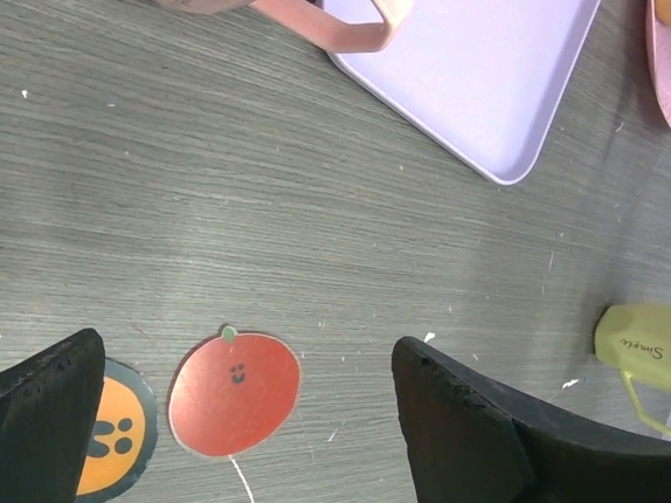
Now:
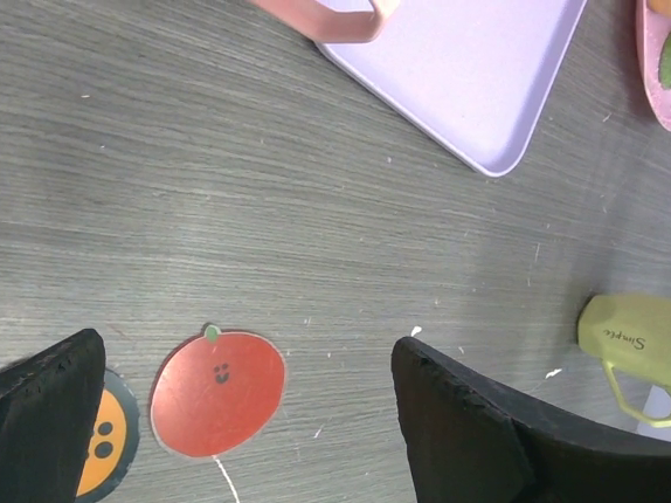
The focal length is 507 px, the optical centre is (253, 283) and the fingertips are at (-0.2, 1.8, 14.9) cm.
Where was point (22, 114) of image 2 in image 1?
[53, 121]
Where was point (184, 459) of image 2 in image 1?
[200, 457]
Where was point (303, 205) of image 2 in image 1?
[318, 211]
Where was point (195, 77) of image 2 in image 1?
[214, 87]
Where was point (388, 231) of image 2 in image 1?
[401, 237]
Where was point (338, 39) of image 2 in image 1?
[349, 48]
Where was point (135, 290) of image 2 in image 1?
[155, 290]
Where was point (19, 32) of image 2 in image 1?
[52, 45]
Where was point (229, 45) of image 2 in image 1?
[247, 57]
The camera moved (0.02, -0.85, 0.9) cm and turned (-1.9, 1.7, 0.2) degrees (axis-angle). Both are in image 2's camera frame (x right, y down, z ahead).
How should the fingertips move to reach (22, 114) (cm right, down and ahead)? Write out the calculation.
In image 1: (53, 121)
Lens distortion: small
With the camera's turn undone = (53, 121) rotated by (1.9, -1.7, -0.2) degrees = (32, 101)
Shift in y = 101 - 114 = -13 px
Pixels from centre = 101 - 283 = -182 px
Depth = (focal length · move down - pixels from centre · move ahead) / shift = (507 · (-0.85) - (-182) · 0.9) / (-13) = (-430.95 - (-163.8)) / (-13) = -267.15 / (-13) = 20.5 cm
Right of the camera = (x - centre x) · depth / focal length = (22 - 253) · 20.5 / 507 = -9.3 cm
Down from the camera = (y - centre y) · depth / focal length = (114 - 283) · 20.5 / 507 = -6.8 cm
Offset = (right, down, depth) - fingertips = (-9.3, -6.8, 20.5) - (-0.2, 1.8, 14.9) = (-9.1, -8.6, 5.6) cm
Between the fingers? no
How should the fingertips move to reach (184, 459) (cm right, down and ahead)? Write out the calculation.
In image 1: (200, 457)
Lens distortion: small
With the camera's turn undone = (200, 457) rotated by (1.9, -1.7, -0.2) degrees = (186, 439)
Shift in y = 439 - 459 = -20 px
Pixels from centre = 439 - 283 = 156 px
Depth = (focal length · move down - pixels from centre · move ahead) / shift = (507 · (-0.85) - 156 · 0.9) / (-20) = (-430.95 - 140.4) / (-20) = -571.35 / (-20) = 28.6 cm
Right of the camera = (x - centre x) · depth / focal length = (184 - 253) · 28.6 / 507 = -3.9 cm
Down from the camera = (y - centre y) · depth / focal length = (459 - 283) · 28.6 / 507 = 9.9 cm
Offset = (right, down, depth) - fingertips = (-3.9, 9.9, 28.6) - (-0.2, 1.8, 14.9) = (-3.7, 8.1, 13.7) cm
Between the fingers? no
